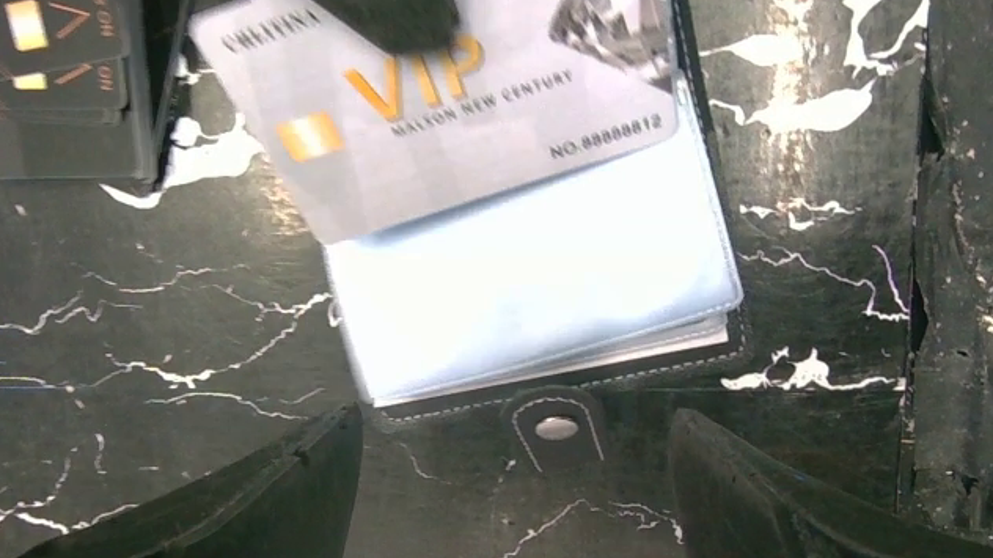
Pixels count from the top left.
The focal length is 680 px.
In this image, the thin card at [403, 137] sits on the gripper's left.
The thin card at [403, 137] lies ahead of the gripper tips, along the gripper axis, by 4 cm.
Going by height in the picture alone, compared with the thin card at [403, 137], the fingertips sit lower.
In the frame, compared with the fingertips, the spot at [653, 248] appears higher.
